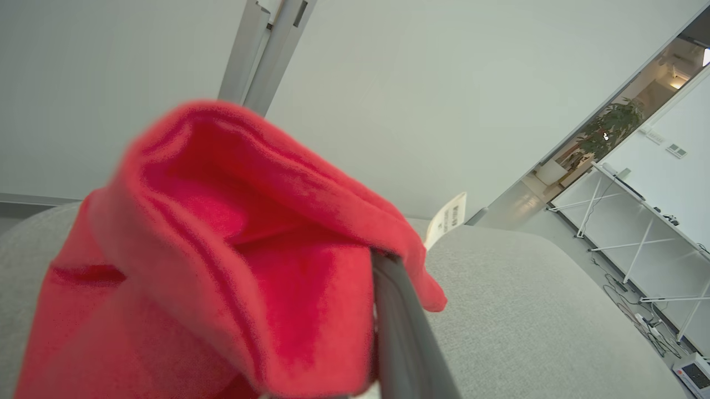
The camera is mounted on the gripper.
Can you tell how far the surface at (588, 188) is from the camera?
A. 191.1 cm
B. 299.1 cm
B
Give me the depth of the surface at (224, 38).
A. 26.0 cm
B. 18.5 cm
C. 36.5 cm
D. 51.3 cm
C
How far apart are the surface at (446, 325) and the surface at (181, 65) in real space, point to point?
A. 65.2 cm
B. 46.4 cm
B
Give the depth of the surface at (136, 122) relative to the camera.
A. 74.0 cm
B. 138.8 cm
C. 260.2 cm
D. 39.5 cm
D
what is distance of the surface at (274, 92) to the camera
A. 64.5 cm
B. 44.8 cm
B
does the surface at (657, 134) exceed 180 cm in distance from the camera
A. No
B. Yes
B
